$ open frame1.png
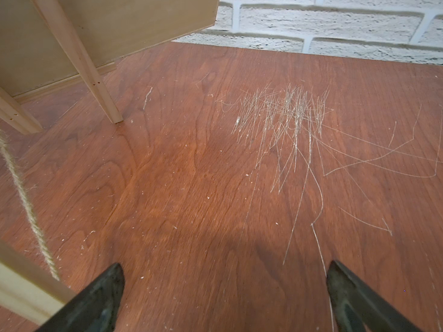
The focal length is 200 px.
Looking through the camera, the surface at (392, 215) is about 17.9 centimetres away.
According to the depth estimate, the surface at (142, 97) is 29.7 centimetres from the camera.
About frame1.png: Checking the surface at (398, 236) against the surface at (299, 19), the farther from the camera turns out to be the surface at (299, 19).
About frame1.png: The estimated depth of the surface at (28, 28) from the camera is 15.6 centimetres.
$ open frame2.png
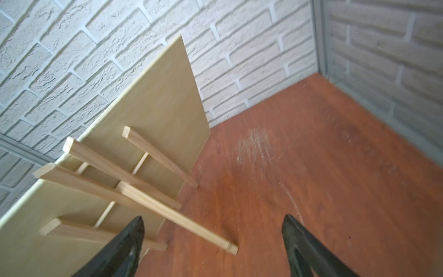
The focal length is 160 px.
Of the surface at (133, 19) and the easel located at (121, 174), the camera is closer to the easel located at (121, 174).
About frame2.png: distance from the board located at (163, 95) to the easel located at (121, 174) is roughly 12.5 centimetres
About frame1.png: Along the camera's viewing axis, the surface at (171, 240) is 17.7 centimetres out.
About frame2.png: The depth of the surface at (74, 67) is 50.3 centimetres.
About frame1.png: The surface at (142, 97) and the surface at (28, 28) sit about 14.6 centimetres from each other.
